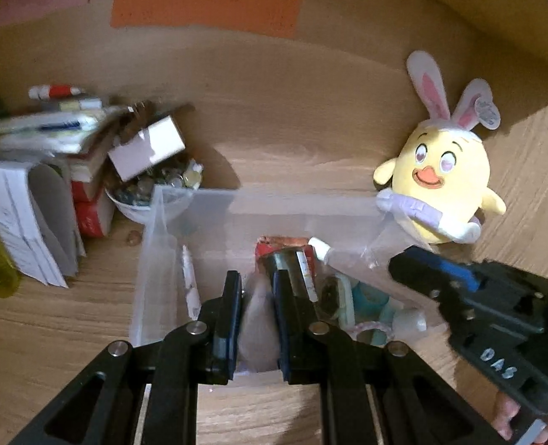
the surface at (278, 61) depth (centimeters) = 26
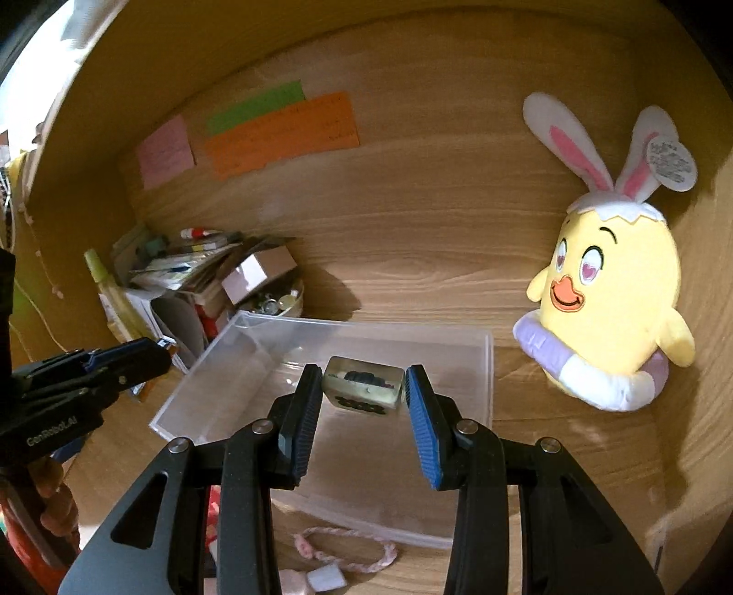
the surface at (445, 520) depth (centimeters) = 16
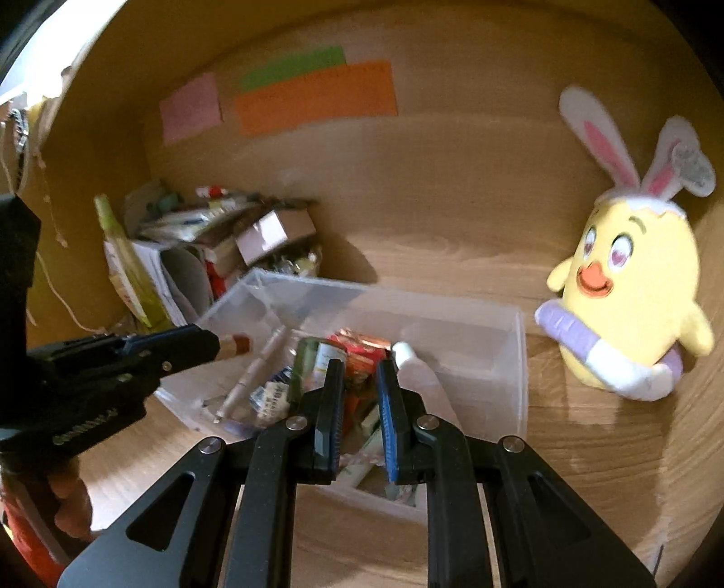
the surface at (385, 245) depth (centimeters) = 34
